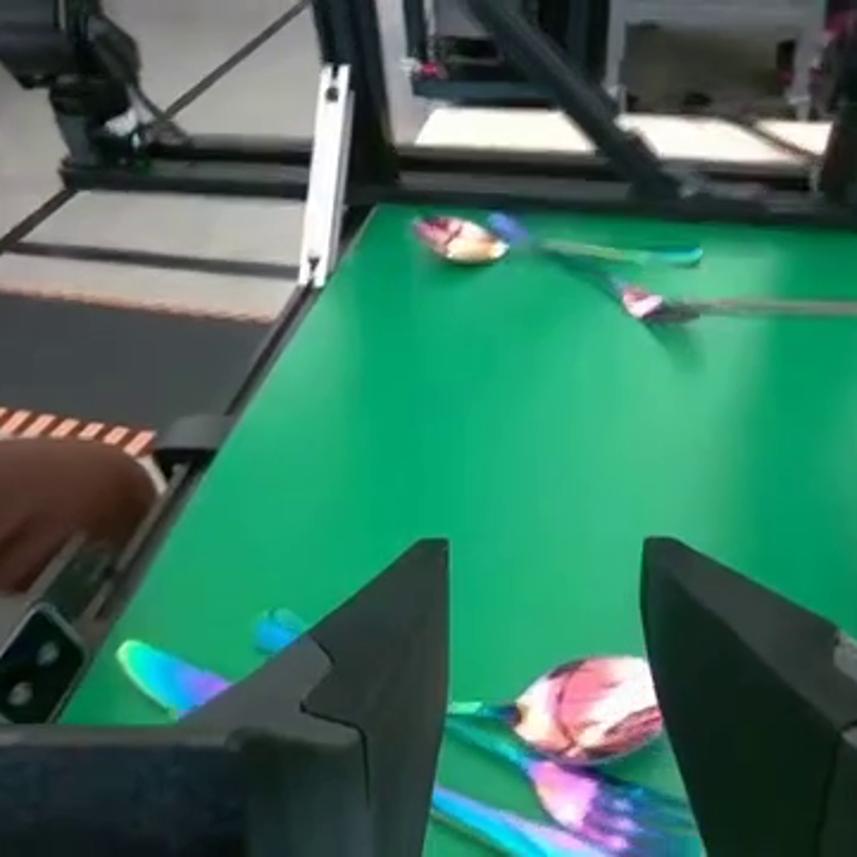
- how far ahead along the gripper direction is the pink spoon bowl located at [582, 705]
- 14.0 cm
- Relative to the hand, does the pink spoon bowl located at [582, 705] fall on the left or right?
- Right
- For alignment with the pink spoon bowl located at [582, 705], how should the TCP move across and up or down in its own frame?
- Right 2.9 cm, down 14.3 cm
